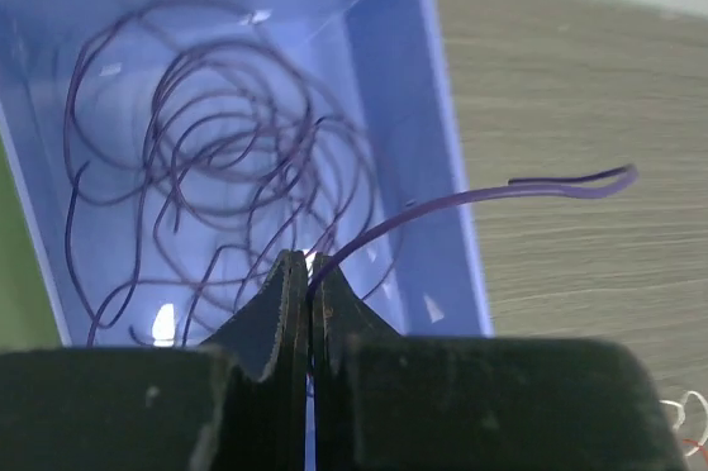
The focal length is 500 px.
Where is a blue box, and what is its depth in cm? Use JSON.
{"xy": [352, 23], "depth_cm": 26.1}
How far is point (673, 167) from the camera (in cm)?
37.2
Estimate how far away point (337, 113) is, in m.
0.270
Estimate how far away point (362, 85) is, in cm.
26.8
